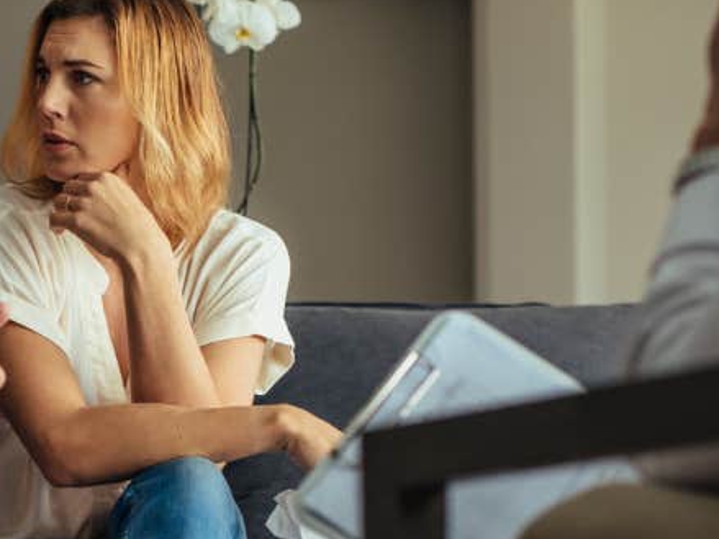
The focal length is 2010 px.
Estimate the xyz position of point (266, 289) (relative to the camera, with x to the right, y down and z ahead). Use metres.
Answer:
(-0.12, 0.03, 2.66)

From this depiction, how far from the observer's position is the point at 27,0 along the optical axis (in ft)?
24.9

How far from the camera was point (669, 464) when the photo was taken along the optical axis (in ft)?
3.76

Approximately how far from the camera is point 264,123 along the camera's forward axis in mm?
7677

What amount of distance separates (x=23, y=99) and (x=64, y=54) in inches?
4.1

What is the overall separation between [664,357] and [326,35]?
257 inches

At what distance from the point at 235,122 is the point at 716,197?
6.44m

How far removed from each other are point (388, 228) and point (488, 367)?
6.04 metres

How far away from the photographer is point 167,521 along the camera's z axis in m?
2.21

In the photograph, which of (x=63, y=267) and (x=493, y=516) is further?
(x=63, y=267)

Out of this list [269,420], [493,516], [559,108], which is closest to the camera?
[493,516]

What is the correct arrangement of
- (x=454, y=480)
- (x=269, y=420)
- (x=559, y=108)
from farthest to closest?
1. (x=559, y=108)
2. (x=269, y=420)
3. (x=454, y=480)

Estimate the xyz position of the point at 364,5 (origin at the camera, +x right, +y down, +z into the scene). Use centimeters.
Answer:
(2, -98, 755)

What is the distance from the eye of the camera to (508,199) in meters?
7.26

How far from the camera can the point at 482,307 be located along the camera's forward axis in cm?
300

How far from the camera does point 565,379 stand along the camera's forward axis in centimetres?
153

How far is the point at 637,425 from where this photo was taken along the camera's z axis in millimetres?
955

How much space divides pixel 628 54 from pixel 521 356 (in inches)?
241

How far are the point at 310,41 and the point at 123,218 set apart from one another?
513 cm

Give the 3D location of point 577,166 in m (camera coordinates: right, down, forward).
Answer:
(0.76, -0.36, 7.27)

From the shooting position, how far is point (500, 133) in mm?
7280

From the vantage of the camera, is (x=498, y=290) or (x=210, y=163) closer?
(x=210, y=163)

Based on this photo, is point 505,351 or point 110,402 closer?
point 505,351
